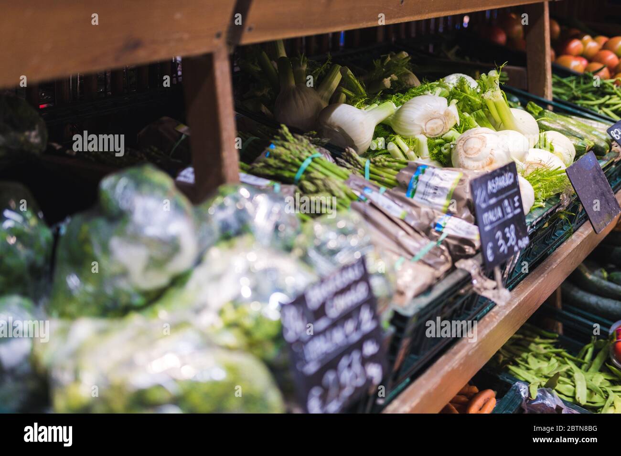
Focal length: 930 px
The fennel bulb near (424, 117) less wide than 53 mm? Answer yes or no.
no
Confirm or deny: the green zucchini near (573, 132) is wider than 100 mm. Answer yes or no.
no
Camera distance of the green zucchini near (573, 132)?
177.3 cm
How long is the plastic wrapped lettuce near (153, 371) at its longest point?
23.2 cm
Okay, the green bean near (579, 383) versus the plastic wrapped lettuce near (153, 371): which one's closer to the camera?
the plastic wrapped lettuce
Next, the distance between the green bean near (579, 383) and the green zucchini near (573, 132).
47.7 cm
